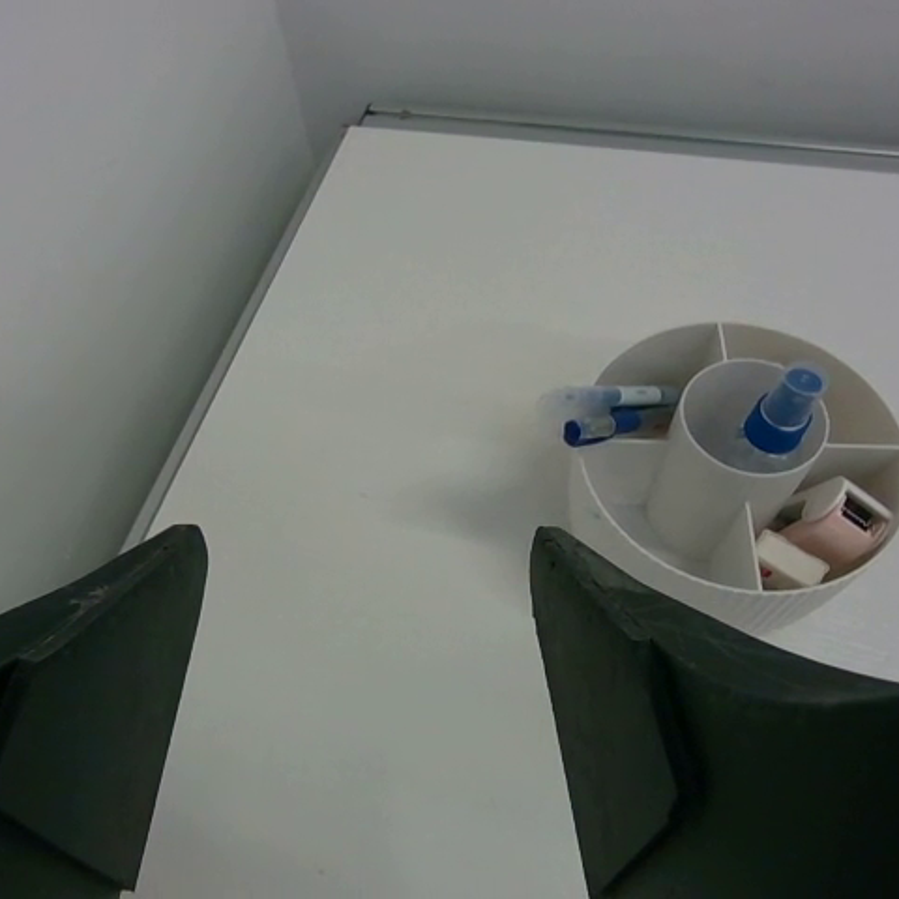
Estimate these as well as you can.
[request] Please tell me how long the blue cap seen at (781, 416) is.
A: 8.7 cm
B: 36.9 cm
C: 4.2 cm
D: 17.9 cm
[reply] C: 4.2 cm
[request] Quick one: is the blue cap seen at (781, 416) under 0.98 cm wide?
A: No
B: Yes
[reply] A: No
